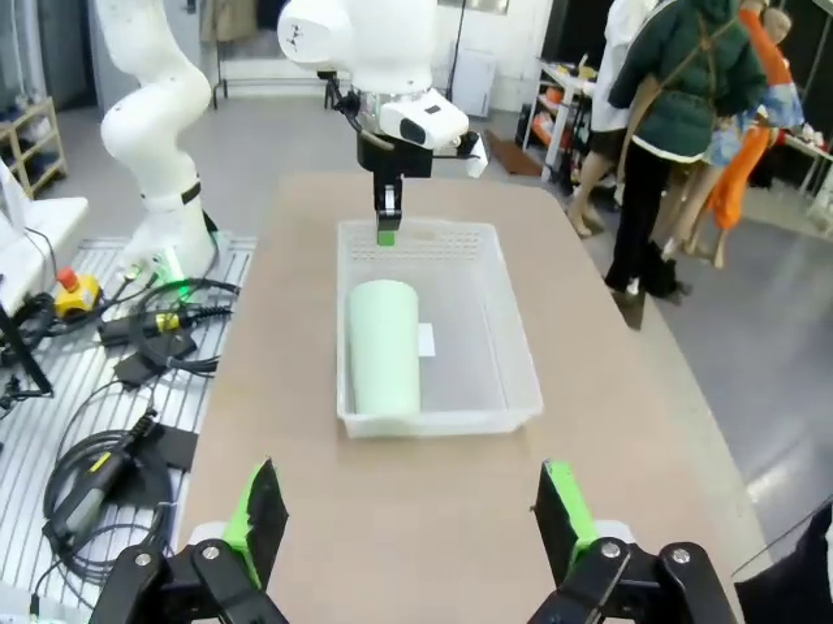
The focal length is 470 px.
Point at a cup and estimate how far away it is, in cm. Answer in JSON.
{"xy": [384, 345], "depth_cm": 48.9}
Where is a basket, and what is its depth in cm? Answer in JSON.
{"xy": [510, 351], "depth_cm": 55.9}
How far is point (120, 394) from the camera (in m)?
0.662
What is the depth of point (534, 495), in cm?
47.8
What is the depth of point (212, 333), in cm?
76.7
